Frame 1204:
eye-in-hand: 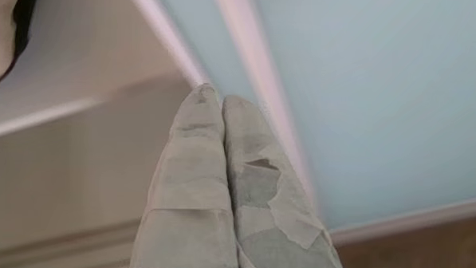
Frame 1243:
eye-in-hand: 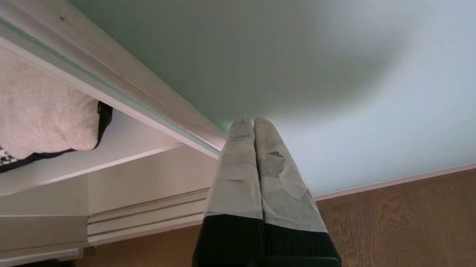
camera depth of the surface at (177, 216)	0.875 m
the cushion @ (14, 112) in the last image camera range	0.361 m
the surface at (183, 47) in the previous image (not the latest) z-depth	0.339 m
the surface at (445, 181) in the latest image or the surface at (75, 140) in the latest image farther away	the surface at (445, 181) in the latest image
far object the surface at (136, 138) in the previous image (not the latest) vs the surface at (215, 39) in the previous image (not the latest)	the surface at (136, 138) in the previous image (not the latest)
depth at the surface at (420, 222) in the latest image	0.825 m
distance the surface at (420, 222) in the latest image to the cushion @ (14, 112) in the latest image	1.010 m
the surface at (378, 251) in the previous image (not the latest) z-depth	0.948 m
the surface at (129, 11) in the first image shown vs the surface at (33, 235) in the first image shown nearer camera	the surface at (129, 11) in the first image shown
